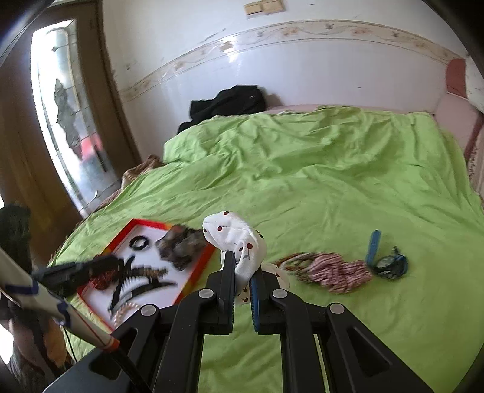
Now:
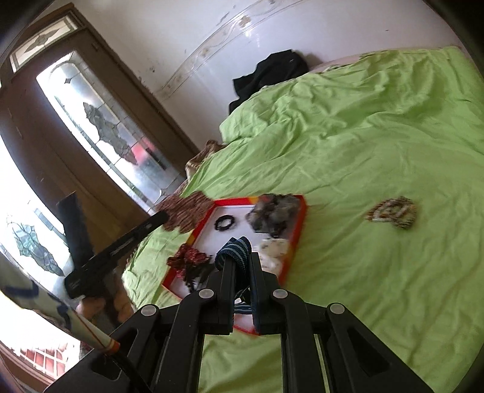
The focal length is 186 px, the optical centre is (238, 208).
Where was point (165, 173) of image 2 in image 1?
[104, 176]
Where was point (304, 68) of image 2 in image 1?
[262, 106]
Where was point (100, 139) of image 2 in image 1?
[57, 122]
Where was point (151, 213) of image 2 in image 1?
[83, 213]
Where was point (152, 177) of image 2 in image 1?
[92, 177]
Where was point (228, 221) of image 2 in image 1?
[142, 242]
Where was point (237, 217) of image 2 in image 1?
[151, 240]
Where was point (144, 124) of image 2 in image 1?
[100, 120]
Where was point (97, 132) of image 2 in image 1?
[57, 114]
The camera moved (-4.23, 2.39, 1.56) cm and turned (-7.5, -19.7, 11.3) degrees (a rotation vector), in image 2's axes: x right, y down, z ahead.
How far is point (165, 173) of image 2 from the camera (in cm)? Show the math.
Match in image 1: (104, 176)
Lens distortion: too large to triangulate
Estimated depth ≈ 117.5 cm
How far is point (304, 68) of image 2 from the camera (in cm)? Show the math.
Match in image 1: (262, 106)
Lens distortion: too large to triangulate
Estimated depth ≈ 52.2 cm
